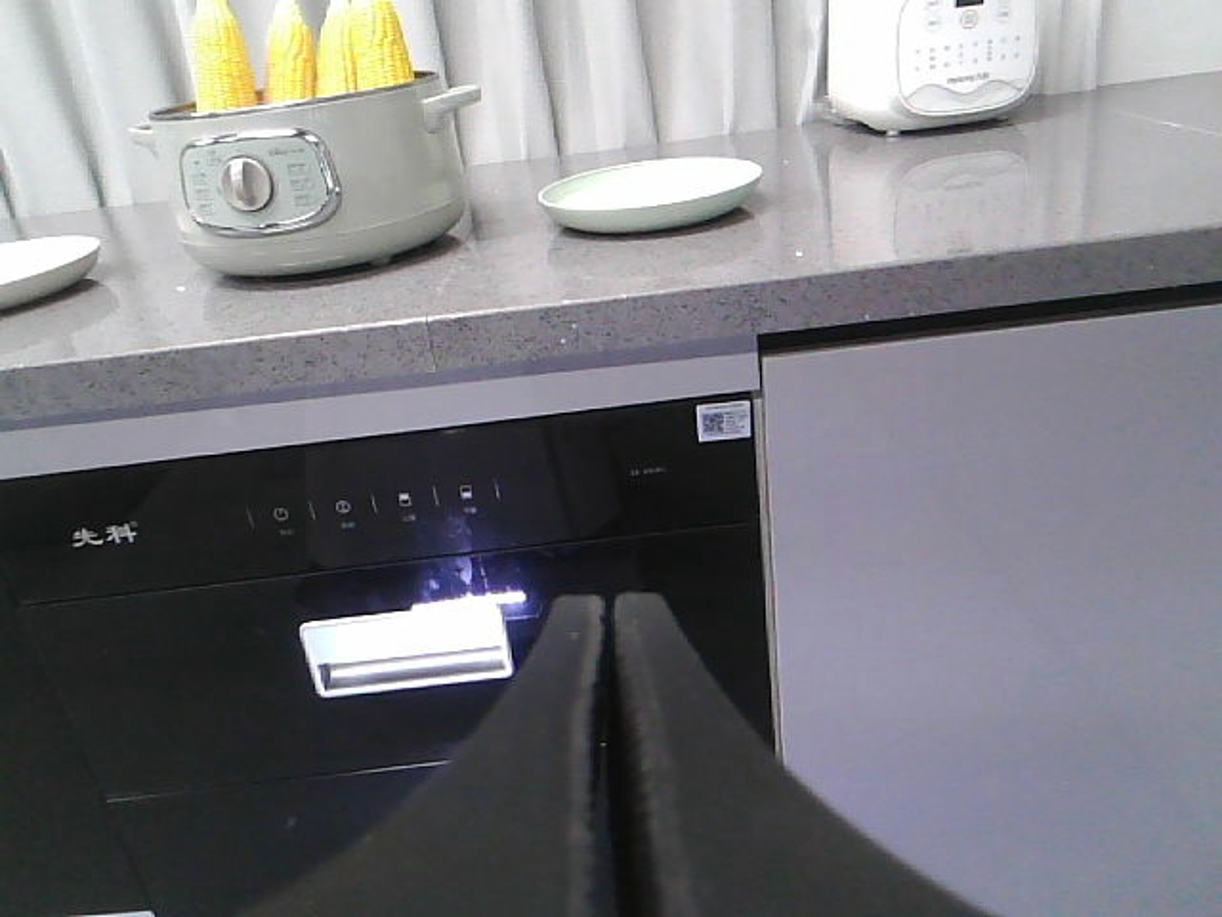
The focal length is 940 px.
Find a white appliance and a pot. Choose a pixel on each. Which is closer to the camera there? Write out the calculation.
White appliance: pixel (913, 65), depth ~ 98.9 cm
Pot: pixel (337, 180), depth ~ 76.1 cm
Compare the depths: 76.1 < 98.9
Closer: pot
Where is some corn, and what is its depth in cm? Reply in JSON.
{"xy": [384, 62], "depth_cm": 66.1}
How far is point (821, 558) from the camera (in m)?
0.768
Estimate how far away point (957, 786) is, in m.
0.868
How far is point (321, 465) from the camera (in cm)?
72.1
